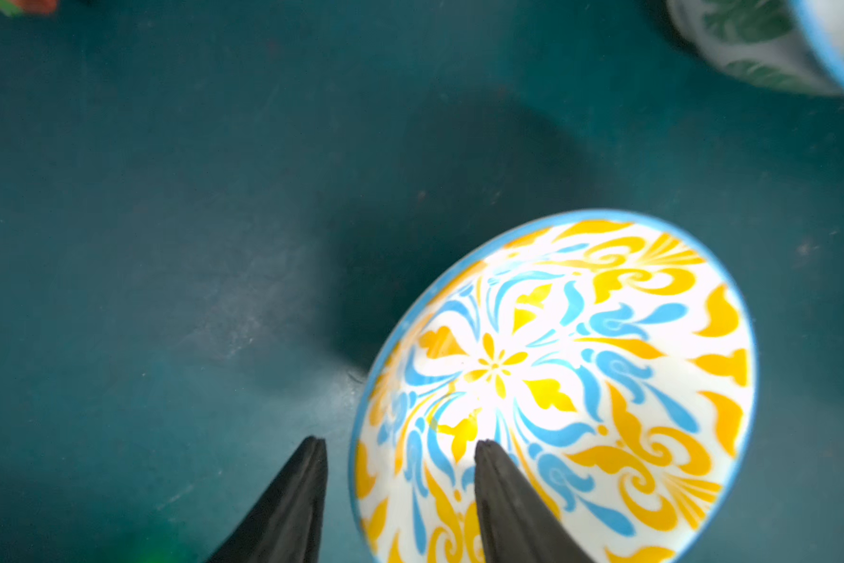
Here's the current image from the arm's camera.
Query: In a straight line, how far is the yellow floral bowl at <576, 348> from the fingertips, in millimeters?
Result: The gap is 80 mm.
